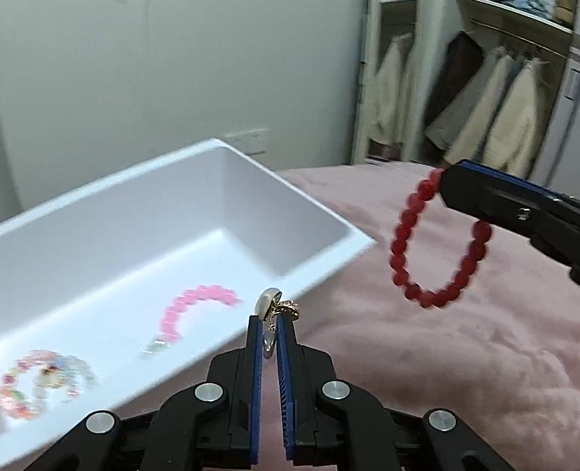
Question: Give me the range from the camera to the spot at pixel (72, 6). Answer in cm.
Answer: 51 cm

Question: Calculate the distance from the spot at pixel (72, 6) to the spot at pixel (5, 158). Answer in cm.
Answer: 60 cm

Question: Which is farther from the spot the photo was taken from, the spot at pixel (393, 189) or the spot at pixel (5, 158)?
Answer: The spot at pixel (5, 158)

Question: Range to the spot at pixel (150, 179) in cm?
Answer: 27 cm

